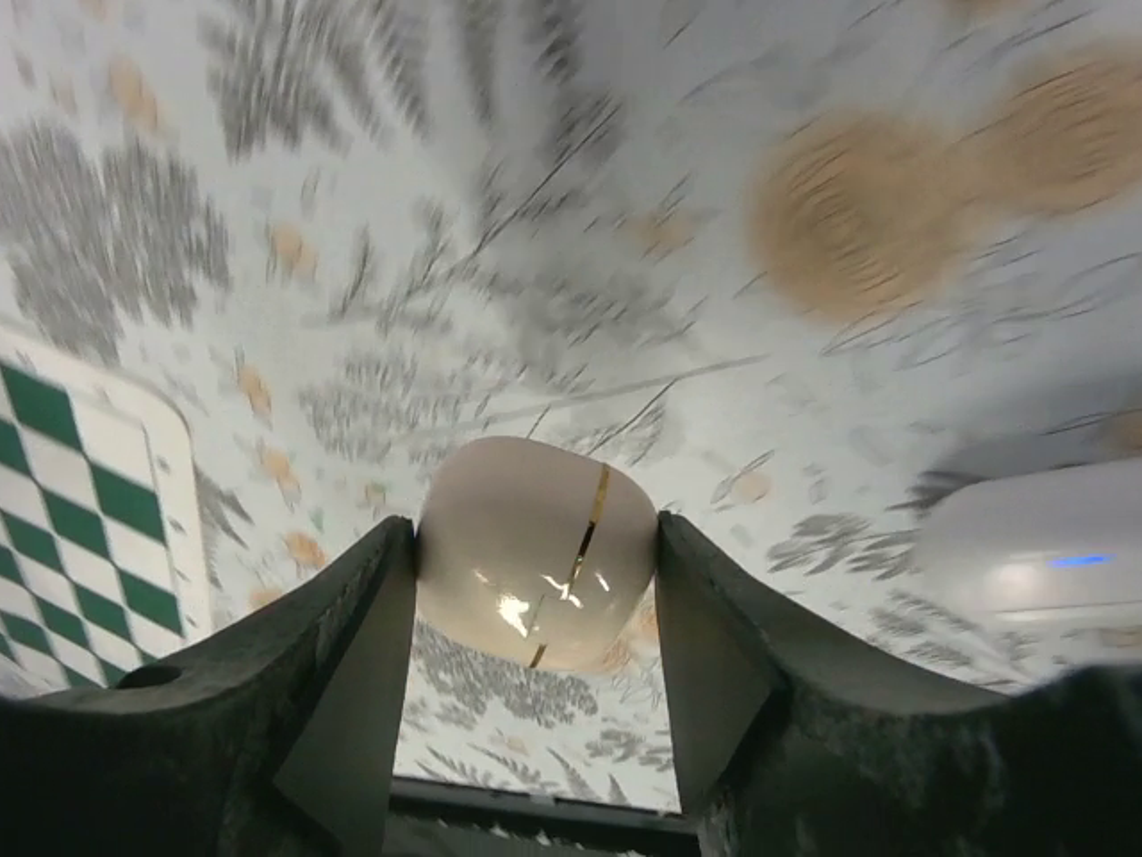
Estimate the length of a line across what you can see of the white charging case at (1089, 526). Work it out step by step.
Actual size ≈ 3.7 cm
Opposite edges: (1083, 466), (1100, 626)
Size in the image = √((1100 − 1083)² + (626 − 466)²) = 161 px
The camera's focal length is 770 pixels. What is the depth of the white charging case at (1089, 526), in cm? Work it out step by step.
Distance from the camera = focal length × actual size / size in the image = 770 × 3.7 / 161 = 17.7 cm
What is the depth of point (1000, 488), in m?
0.178
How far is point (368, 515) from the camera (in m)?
0.285
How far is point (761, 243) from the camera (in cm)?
17.4
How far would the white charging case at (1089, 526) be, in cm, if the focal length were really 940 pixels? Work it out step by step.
Distance from the camera = focal length × actual size / size in the image = 940 × 3.7 / 161 = 21.6 cm
